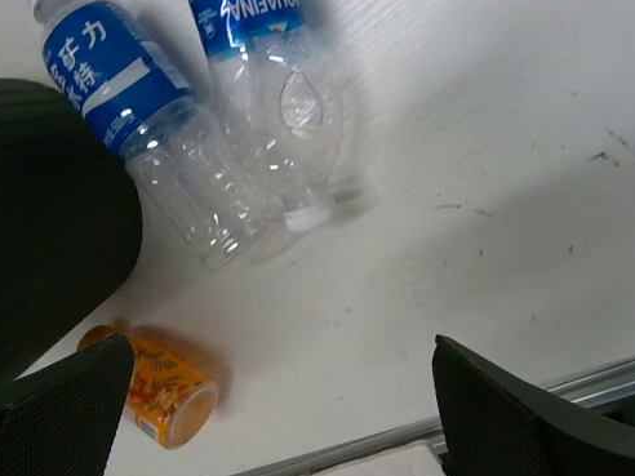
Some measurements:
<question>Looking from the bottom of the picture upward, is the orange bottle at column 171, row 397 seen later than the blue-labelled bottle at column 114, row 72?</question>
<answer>no</answer>
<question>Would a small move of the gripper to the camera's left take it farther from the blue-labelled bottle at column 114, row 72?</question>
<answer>no</answer>
